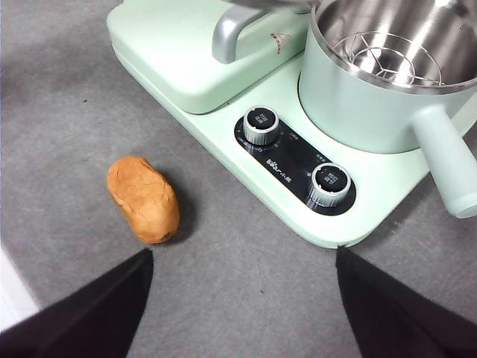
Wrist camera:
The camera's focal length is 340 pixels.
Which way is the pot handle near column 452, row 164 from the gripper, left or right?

Right.

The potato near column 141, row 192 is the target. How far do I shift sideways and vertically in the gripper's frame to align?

Left: 9.4 cm, then down: 5.1 cm.

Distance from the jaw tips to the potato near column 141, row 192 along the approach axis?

Around 17.8 cm.

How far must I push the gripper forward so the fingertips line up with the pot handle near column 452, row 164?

Around 12.1 cm.

